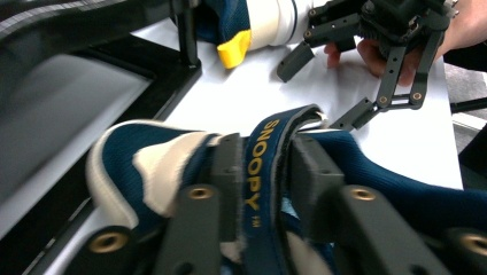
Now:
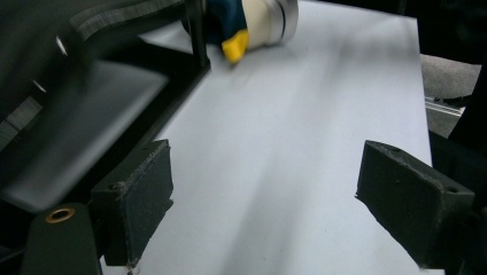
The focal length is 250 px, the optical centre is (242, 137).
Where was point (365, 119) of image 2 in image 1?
[386, 149]
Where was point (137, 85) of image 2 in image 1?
[110, 90]
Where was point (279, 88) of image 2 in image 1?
[285, 103]
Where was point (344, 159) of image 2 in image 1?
hidden
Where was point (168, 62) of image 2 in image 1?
[150, 63]
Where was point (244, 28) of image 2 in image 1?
[246, 28]
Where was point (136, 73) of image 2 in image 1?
[109, 74]
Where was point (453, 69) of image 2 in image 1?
[449, 72]
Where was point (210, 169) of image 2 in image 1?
hidden
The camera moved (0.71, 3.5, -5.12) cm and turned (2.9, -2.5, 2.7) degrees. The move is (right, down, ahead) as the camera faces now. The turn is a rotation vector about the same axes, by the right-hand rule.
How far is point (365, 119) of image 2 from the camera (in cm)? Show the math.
In image 1: (386, 149)
Lens distortion: small
Without the rotation = (386, 149) rotated by (-2.9, 2.5, -2.7) degrees = (402, 155)
Shift in x = 402 - 365 = 37 px
Pixels from centre = 402 - 242 = 160 px
Depth = (focal length · move right - pixels from centre · move ahead) / shift = (250 · 0.71 - 160 · (-5.12)) / 37 = (177.5 - (-819.2)) / 37 = 996.7 / 37 = 26.9 cm
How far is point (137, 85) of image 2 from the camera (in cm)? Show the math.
In image 1: (110, 90)
Lens distortion: small
Without the rotation = (110, 90) rotated by (-2.9, 2.5, -2.7) degrees = (123, 110)
Shift in y = 110 - 85 = 25 px
Pixels from centre = 110 - 137 = -27 px
Depth = (focal length · move down - pixels from centre · move ahead) / shift = (250 · 3.5 - (-27) · (-5.12)) / 25 = (875 - 138.24) / 25 = 736.76 / 25 = 29.5 cm
